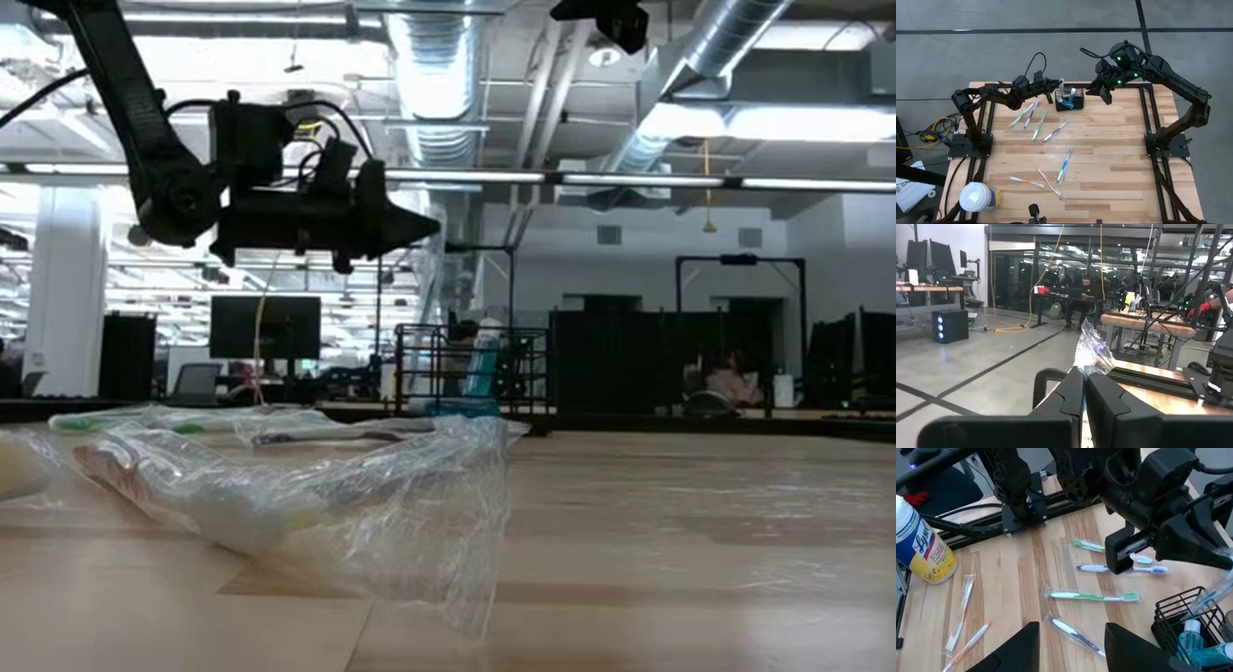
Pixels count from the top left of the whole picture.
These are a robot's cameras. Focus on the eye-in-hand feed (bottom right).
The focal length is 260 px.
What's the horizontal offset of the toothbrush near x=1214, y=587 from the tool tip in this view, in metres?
right by 0.184
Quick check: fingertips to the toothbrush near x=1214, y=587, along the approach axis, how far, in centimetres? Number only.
18.6
